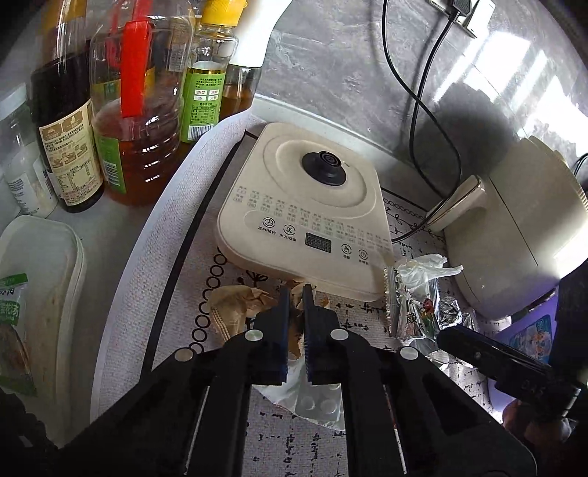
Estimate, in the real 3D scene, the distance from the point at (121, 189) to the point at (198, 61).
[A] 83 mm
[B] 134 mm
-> [B] 134 mm
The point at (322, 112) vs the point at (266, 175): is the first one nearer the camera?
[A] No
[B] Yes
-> [A] No
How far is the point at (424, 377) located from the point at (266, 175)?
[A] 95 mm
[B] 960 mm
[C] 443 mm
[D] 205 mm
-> [D] 205 mm
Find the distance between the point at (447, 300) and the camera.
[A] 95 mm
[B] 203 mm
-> [B] 203 mm
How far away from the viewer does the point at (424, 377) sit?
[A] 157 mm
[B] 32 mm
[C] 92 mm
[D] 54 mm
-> [D] 54 mm
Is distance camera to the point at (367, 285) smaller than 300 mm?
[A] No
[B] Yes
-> [B] Yes
